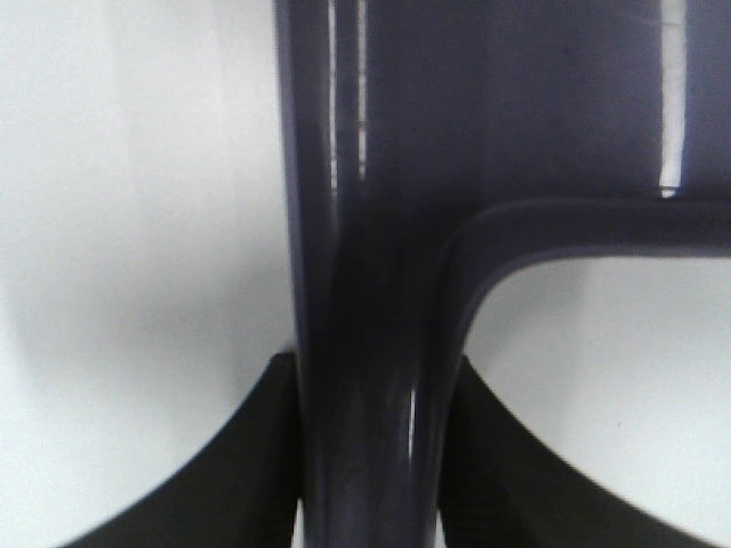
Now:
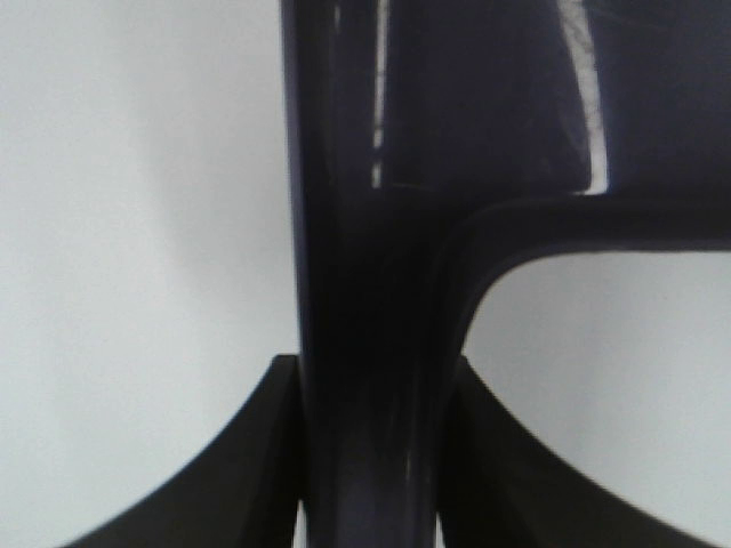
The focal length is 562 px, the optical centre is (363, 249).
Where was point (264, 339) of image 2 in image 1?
[90, 465]
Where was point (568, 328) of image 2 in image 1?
hidden
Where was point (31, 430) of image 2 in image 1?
out of view
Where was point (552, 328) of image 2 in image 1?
hidden
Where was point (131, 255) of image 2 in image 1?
out of view
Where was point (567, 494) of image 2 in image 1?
on the gripper
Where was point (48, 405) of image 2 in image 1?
out of view
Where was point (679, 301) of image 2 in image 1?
[638, 434]
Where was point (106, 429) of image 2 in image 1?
out of view
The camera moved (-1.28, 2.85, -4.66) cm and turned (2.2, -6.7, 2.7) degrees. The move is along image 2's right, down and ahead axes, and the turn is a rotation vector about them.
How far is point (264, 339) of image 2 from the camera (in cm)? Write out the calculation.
Same point in image 1: (90, 465)
Lens distortion: small
Without the rotation = (90, 465) rotated by (-2.2, 6.7, -2.7) degrees = (174, 490)
Shift in y = 490 - 339 = 151 px
Pixels from centre = 490 - 249 = 241 px
Depth = (focal length * move down - pixels from centre * move ahead) / shift = (562 * 2.85 - 241 * (-4.66)) / 151 = (1601.7 - (-1123.06)) / 151 = 2724.76 / 151 = 18.0 cm
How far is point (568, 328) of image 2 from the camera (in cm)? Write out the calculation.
Same point in image 1: hidden, so can't triangulate
Estimated depth ~ 17.3 cm
